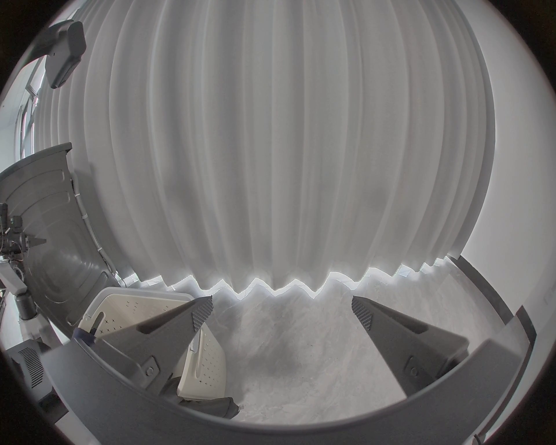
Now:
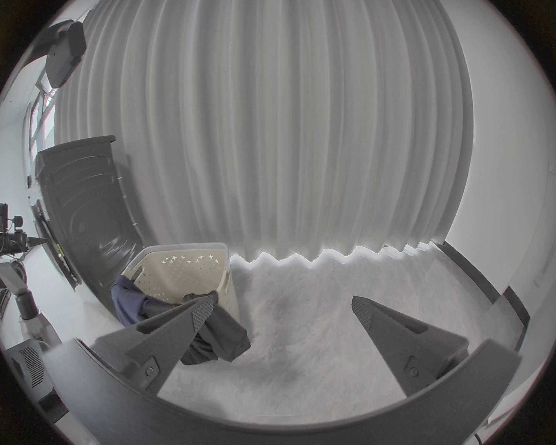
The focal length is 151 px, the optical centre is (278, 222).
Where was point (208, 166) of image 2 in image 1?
[176, 175]
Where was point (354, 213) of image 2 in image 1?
[372, 234]
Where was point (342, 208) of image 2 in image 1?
[356, 227]
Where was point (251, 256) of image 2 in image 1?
[240, 285]
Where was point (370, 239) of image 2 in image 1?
[385, 260]
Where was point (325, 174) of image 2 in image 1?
[339, 186]
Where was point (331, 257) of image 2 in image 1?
[339, 284]
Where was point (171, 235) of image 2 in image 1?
[147, 256]
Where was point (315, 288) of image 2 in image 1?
[320, 328]
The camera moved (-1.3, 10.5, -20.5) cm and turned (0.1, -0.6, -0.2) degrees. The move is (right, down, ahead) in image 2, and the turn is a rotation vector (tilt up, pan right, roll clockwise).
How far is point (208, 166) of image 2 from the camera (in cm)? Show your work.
In image 1: (176, 175)
Lens distortion: too large to triangulate
Depth: about 65.6 cm
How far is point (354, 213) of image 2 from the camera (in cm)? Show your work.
In image 1: (372, 234)
Lens distortion: too large to triangulate
Depth: about 79.7 cm
